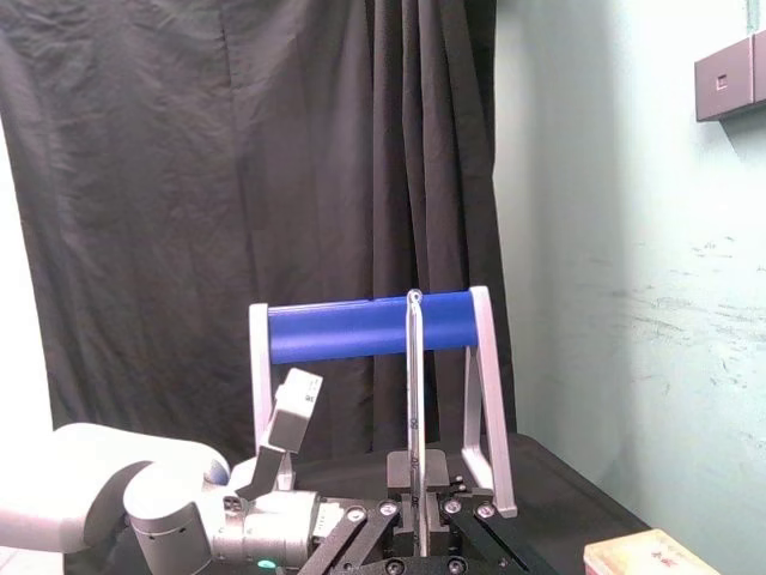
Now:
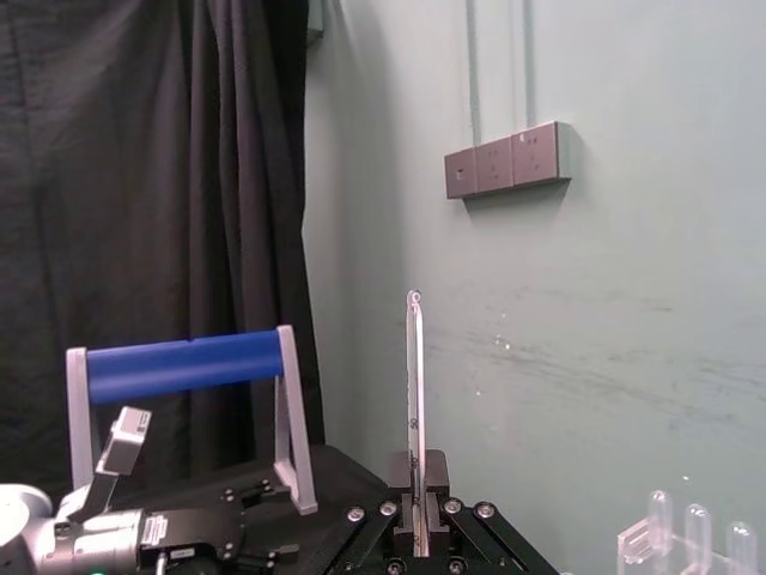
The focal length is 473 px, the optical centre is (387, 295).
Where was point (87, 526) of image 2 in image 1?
[258, 504]
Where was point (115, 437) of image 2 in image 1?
[278, 407]
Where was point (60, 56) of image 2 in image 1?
[258, 32]
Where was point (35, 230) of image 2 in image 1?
[239, 201]
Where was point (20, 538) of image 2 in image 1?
[194, 505]
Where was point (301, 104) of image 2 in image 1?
[491, 41]
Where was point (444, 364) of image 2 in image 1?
[680, 346]
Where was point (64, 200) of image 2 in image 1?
[261, 171]
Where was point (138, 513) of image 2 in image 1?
[311, 496]
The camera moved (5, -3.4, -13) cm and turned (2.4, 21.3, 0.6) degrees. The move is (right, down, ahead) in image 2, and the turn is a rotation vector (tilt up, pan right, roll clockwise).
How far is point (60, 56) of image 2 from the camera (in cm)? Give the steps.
Match in image 1: (258, 32)
Lens distortion: small
Corrected for the turn = (258, 32) rotated by (-2.4, -21.3, -0.6) degrees = (40, 11)
Shift in y = 11 - 56 = -45 px
Pixels from centre = 11 - 295 = -284 px
Depth = (focal length * move down - pixels from centre * move ahead) / shift = (473 * (-3.4) - (-284) * (-13)) / (-45) = (-1608.2 - 3692) / (-45) = -5300.2 / (-45) = 117.8 cm
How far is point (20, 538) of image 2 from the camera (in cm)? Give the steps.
Match in image 1: (194, 505)
Lens distortion: small
Corrected for the turn = (194, 505) rotated by (-2.4, -21.3, -0.6) degrees = (-67, 596)
Shift in x = -67 - 20 = -87 px
Pixels from centre = -67 - 387 = -454 px
Depth = (focal length * move right - pixels from centre * move ahead) / shift = (473 * 5 - (-454) * (-13)) / (-87) = (2365 - 5902) / (-87) = -3537 / (-87) = 40.7 cm
